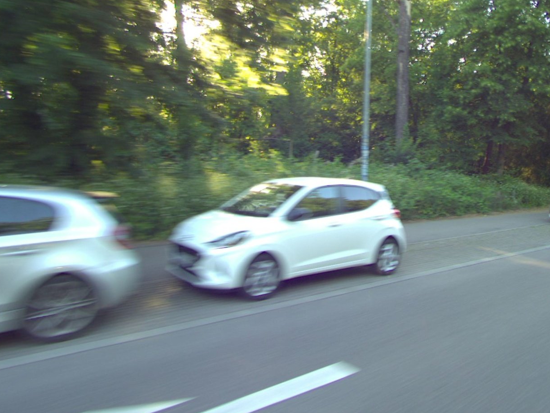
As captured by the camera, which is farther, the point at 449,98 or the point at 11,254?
the point at 449,98

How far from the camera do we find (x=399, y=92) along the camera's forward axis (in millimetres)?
21523

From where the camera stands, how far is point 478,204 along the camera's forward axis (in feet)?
55.7

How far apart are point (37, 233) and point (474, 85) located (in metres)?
20.4

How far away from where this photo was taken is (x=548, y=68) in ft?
58.7

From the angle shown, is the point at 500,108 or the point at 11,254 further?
the point at 500,108

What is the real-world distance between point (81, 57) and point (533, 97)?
69.3ft

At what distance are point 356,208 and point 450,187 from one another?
10954 mm

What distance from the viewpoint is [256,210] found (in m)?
6.08

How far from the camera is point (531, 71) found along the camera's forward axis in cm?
1829

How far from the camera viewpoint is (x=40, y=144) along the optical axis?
883 centimetres

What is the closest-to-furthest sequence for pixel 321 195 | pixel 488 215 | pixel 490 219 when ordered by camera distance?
pixel 321 195
pixel 490 219
pixel 488 215

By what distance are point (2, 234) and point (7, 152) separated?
5.69 meters

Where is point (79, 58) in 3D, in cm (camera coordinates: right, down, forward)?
(-274, -200, 635)

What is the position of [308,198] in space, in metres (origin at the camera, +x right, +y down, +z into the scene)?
(0.48, -0.11, 6.22)

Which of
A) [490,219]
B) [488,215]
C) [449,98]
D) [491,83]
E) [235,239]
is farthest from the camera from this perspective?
[449,98]

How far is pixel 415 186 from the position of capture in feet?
47.0

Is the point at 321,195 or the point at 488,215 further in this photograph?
the point at 488,215

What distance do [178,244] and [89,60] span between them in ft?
9.74

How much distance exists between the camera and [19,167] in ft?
27.9

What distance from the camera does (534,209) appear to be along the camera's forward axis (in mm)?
19321

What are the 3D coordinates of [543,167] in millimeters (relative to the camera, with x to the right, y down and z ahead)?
(15069, -2091, 23960)

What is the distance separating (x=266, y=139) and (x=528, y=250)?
25.5 meters
